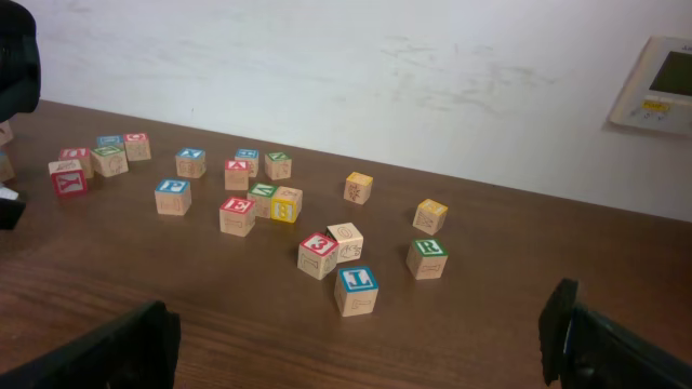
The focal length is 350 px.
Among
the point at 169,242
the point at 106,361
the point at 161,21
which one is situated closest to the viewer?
the point at 106,361

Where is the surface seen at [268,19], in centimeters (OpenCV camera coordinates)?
(-11.6, -27.1, 54.4)

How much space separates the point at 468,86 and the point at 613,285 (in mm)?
333

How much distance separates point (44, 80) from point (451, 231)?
774mm

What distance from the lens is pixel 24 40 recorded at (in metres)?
0.216

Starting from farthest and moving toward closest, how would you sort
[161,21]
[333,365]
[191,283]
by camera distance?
[161,21]
[191,283]
[333,365]

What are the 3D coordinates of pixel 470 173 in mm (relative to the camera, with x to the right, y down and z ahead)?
(226, -36, 618)

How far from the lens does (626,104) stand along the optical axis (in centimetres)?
51.8

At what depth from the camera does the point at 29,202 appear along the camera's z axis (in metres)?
0.393

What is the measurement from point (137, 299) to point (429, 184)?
44.3 cm

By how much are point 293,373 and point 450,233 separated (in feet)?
0.915

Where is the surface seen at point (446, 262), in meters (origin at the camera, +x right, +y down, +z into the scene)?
(0.120, 0.080, 0.408)

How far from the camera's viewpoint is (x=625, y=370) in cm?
6.6

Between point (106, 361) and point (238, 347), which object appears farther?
point (238, 347)

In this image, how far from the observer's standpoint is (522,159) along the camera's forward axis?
0.592 metres

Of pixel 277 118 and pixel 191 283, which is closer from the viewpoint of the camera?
pixel 191 283

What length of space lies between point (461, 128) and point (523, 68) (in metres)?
0.124

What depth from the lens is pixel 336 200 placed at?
49.5 cm

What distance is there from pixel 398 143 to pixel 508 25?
23.7 centimetres

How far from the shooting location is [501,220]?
0.513 meters

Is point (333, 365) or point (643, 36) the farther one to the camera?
point (643, 36)

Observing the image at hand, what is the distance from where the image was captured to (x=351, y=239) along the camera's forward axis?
0.369m

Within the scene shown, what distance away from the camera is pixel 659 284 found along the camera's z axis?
428mm
